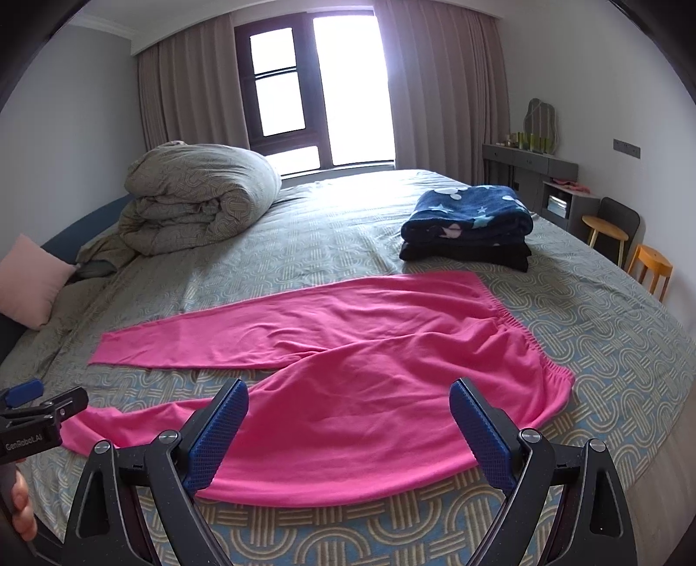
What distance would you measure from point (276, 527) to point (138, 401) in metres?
0.314

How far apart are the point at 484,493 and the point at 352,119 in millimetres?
2678

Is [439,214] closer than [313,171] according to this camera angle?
Yes

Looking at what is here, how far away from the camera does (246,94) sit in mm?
1737

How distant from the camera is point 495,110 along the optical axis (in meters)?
1.887

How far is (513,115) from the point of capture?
1.863 meters

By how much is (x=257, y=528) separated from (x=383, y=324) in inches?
12.41

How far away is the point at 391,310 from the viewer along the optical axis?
418 millimetres

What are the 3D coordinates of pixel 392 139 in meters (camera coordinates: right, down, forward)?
(0.399, -1.592, 2.179)

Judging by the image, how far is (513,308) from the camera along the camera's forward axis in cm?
38.4

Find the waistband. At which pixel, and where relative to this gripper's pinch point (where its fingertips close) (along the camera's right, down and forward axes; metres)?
(535, 348), offset (0.241, 0.018, 0.158)

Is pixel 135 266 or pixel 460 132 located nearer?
pixel 135 266

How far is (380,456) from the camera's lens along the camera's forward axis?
234 mm

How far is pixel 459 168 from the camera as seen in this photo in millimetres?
2254

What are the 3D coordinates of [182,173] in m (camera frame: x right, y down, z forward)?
(-0.601, -0.476, 0.741)

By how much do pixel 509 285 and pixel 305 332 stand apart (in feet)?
1.207

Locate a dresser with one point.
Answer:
(535, 174)

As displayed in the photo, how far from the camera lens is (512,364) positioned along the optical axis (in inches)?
11.02

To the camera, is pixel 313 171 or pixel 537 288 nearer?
pixel 537 288
